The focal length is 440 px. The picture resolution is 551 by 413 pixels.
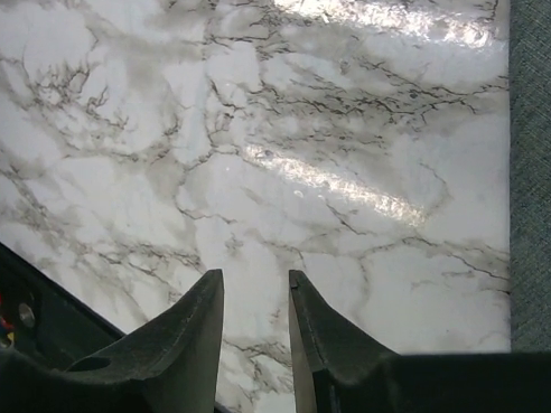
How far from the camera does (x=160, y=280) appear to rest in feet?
1.188

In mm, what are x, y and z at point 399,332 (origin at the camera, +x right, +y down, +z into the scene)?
(73, 75, 257)

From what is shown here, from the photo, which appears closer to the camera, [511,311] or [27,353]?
[511,311]

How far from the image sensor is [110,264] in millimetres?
396

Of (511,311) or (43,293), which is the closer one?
(511,311)

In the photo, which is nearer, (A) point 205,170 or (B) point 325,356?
(B) point 325,356

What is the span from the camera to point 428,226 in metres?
0.235

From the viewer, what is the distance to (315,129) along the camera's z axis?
259mm

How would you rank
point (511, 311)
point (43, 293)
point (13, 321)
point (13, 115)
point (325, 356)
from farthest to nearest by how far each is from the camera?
point (13, 321)
point (43, 293)
point (13, 115)
point (511, 311)
point (325, 356)

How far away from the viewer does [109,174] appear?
0.369 meters

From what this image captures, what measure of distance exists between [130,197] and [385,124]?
8.69 inches

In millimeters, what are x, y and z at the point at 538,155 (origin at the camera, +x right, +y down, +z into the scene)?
(117, -23, 196)

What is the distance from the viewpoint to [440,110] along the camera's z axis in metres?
0.220

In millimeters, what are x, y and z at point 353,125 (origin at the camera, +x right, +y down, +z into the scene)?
(43, -45, 246)

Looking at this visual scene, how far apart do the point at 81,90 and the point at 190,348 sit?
1.107 ft

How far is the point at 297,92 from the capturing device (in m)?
0.260

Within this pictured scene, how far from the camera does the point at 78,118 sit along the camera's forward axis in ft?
1.231

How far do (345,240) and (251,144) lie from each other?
0.281ft

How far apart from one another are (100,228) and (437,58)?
309mm

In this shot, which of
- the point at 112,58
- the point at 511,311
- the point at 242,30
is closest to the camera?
the point at 511,311

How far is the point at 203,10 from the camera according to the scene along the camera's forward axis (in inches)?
11.16

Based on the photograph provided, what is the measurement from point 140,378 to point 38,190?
436 mm

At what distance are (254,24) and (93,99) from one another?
0.548 feet
